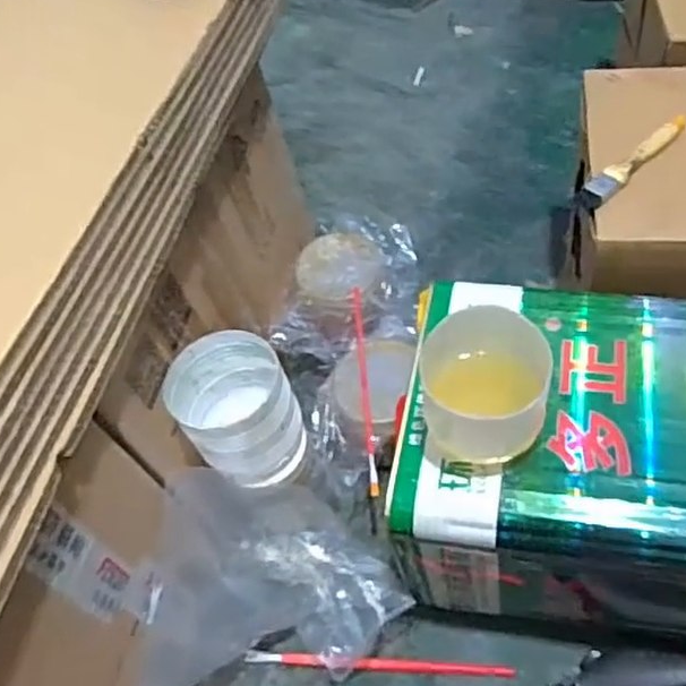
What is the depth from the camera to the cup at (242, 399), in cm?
65.9
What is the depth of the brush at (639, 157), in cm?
71.1
